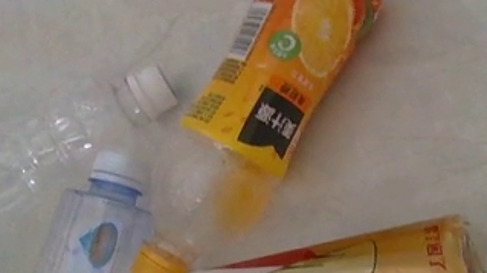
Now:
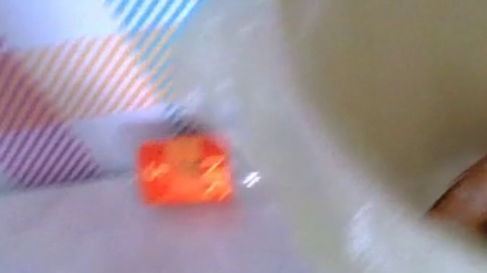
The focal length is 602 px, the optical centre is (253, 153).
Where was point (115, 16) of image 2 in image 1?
out of view
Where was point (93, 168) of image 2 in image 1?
out of view
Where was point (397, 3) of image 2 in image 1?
out of view
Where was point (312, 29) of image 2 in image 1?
out of view
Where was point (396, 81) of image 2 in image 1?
out of view
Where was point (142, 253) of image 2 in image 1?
out of view
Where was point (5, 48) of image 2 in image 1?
out of view
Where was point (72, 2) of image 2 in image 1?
out of view
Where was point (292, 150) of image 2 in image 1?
out of view
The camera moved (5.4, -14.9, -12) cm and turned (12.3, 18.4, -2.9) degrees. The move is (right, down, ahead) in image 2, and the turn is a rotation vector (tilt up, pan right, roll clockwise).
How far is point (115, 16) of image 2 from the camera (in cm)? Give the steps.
Same point in image 1: out of view, so can't triangulate
Depth ≈ 42.0 cm
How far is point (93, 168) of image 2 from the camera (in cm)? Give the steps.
Same point in image 1: out of view, so can't triangulate
Depth ≈ 57.4 cm
